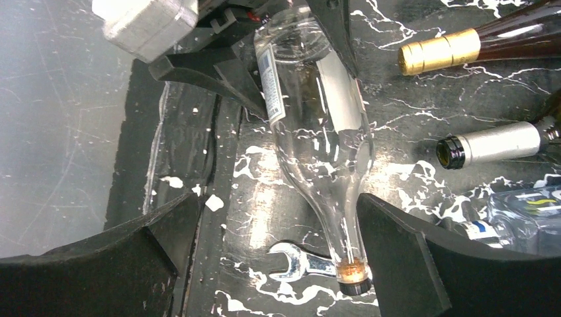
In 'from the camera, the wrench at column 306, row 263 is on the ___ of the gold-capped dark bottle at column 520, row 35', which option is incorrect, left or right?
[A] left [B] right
B
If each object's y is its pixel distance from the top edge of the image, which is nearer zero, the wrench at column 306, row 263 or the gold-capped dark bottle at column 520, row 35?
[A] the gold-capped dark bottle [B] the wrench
A
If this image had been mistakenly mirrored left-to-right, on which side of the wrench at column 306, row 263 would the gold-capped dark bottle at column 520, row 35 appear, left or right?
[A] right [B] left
B
